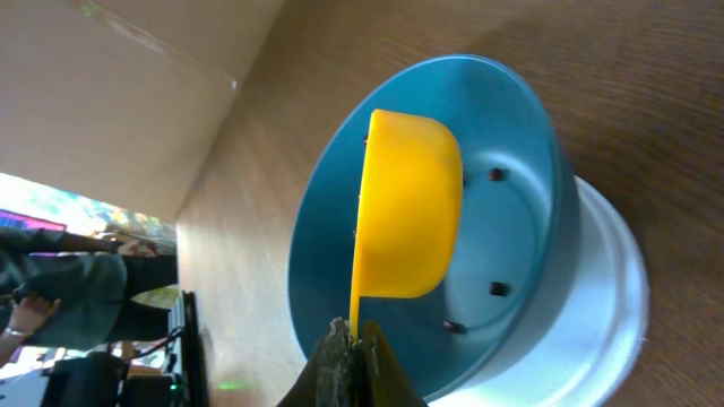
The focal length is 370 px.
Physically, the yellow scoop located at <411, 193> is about 0.06 metres in length.
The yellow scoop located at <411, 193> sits 0.10 metres from the camera.
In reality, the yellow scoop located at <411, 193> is 0.03 metres wide.
